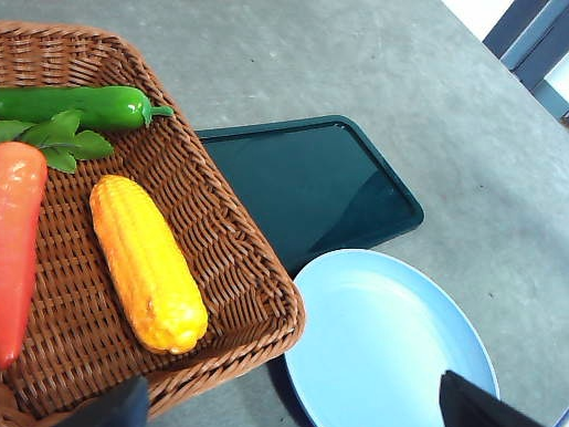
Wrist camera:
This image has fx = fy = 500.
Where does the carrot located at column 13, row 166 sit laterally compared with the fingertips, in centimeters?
left by 17.0
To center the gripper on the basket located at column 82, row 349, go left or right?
left
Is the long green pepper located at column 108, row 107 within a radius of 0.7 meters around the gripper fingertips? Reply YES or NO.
YES
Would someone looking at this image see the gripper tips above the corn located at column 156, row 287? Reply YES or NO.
NO
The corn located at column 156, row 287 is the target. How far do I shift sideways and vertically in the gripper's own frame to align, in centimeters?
left by 8.3; down by 4.4
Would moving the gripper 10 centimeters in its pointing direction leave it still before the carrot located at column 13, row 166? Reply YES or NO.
YES
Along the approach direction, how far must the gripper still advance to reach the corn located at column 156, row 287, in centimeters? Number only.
16.8
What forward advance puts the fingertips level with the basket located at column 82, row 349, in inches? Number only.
6.3
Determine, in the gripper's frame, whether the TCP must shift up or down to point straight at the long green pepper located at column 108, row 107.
up
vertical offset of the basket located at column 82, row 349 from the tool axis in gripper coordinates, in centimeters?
down by 8.1
